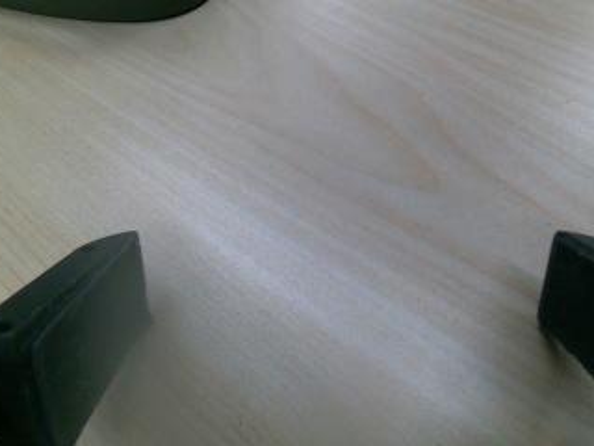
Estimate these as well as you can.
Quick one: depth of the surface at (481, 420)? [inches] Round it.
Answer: 4 inches
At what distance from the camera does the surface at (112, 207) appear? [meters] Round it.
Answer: 0.15 meters
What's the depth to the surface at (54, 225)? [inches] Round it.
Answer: 6 inches
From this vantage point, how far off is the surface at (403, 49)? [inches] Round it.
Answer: 7 inches
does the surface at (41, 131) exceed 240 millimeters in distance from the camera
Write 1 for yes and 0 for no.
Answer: 0
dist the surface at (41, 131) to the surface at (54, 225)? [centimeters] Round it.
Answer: 5 centimeters
